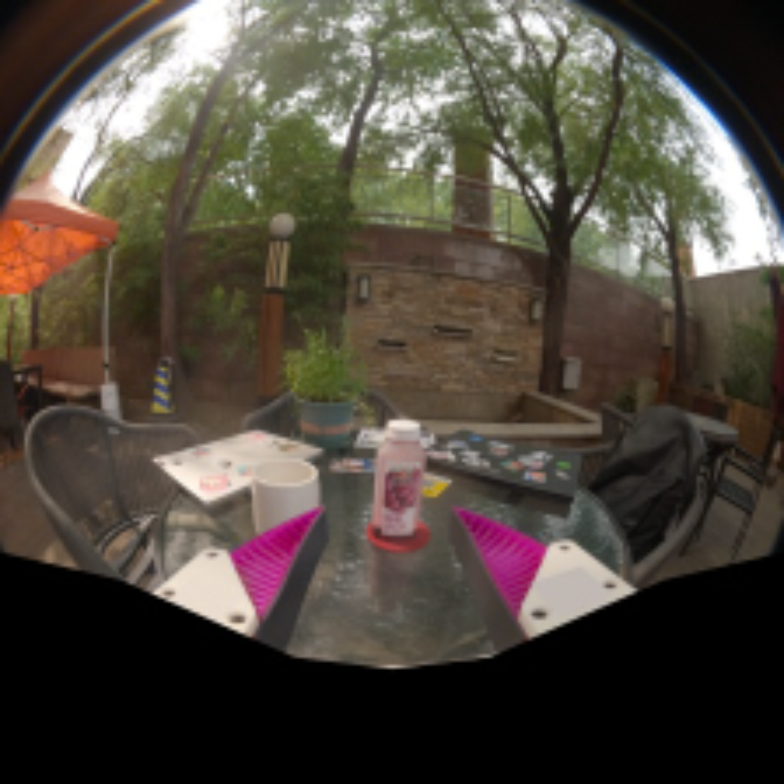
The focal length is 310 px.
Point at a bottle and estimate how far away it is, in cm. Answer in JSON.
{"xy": [400, 460], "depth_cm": 36.2}
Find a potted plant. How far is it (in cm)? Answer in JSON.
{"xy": [323, 379], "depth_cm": 68.1}
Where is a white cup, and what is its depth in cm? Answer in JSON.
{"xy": [281, 491], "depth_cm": 32.6}
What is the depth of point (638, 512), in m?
0.449
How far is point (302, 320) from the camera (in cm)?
274.0
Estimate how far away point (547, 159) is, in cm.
286.9
